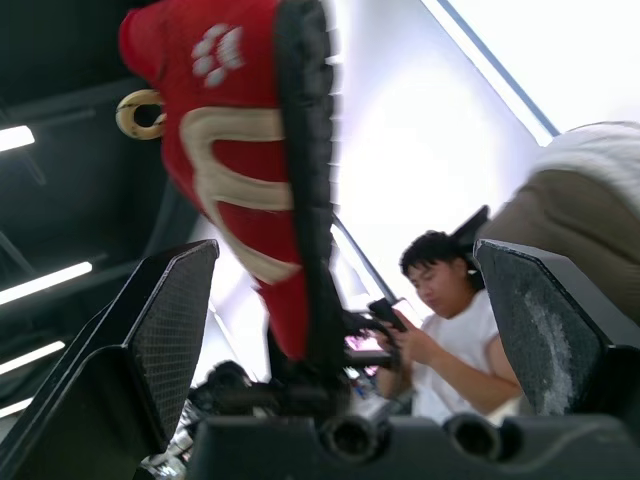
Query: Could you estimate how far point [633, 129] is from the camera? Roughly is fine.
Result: 23cm.
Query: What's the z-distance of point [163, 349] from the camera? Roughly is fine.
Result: 7cm.
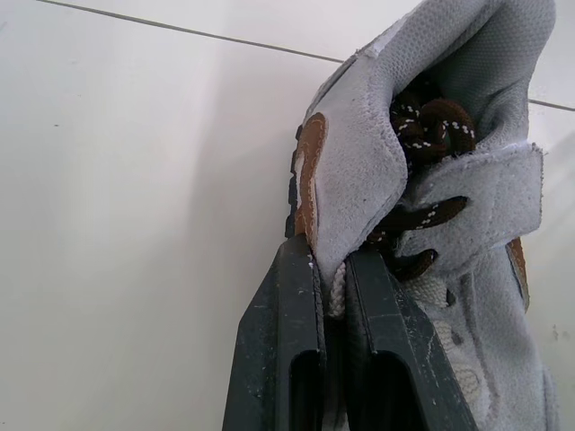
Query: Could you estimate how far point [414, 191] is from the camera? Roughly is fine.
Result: 8cm.
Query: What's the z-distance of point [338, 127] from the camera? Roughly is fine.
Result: 8cm.
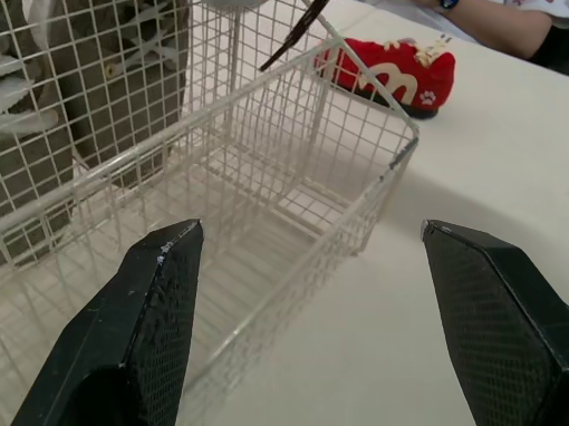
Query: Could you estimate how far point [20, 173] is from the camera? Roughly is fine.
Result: 21cm.
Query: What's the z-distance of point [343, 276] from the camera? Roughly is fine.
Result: 31cm.
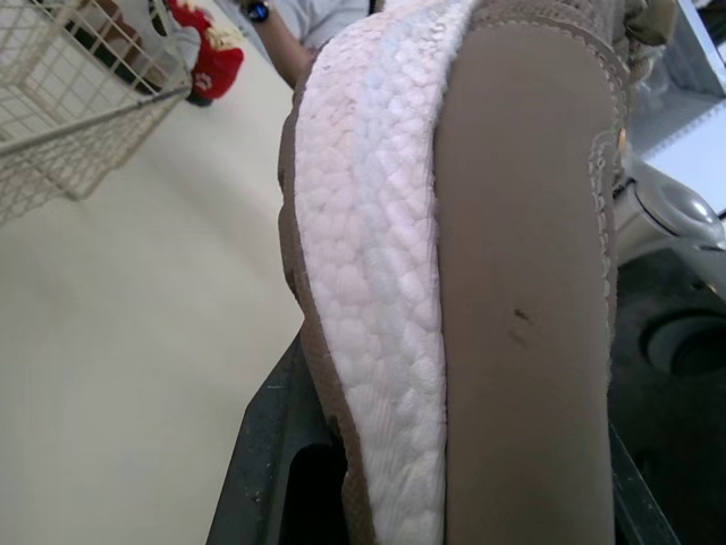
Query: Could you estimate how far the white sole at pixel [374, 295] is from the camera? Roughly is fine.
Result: 6cm.
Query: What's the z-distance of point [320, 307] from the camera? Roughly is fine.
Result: 6cm.
